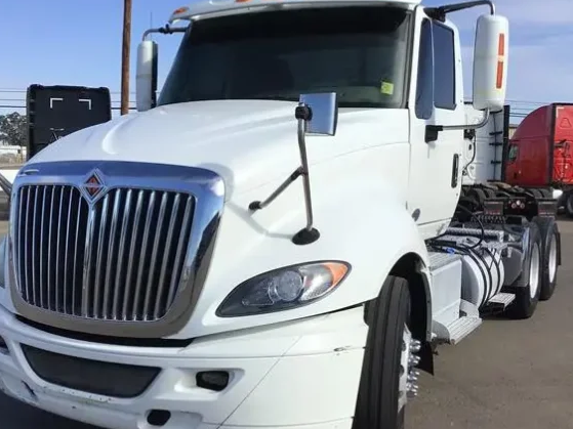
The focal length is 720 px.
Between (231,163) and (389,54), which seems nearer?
(231,163)

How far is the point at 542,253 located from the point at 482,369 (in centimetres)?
318

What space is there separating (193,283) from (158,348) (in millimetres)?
337

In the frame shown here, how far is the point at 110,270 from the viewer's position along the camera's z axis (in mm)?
3361

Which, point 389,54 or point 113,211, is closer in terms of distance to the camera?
point 113,211

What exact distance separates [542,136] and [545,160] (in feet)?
2.37

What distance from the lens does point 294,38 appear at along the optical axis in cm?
497

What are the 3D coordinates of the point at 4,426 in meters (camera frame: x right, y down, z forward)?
(-1.73, 1.30, 4.41)

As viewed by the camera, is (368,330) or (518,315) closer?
(368,330)

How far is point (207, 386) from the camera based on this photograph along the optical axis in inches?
127

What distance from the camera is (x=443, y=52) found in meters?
5.32

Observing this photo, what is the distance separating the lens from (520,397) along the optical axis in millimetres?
5254

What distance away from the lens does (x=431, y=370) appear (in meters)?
4.87

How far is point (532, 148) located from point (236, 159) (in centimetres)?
2075

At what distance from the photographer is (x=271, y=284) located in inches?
128

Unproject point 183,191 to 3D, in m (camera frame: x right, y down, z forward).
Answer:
(-0.46, -0.10, 3.27)

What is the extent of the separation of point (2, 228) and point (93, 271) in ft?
51.3

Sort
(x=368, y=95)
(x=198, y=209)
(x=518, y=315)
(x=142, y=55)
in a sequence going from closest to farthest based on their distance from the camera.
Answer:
(x=198, y=209) < (x=368, y=95) < (x=142, y=55) < (x=518, y=315)

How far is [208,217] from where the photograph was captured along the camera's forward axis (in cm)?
324

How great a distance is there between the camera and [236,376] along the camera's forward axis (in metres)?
3.18

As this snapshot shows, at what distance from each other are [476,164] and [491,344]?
97.9 inches

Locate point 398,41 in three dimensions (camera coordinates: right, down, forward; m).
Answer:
(0.73, -1.14, 4.77)

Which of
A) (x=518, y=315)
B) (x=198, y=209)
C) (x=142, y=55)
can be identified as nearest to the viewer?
(x=198, y=209)
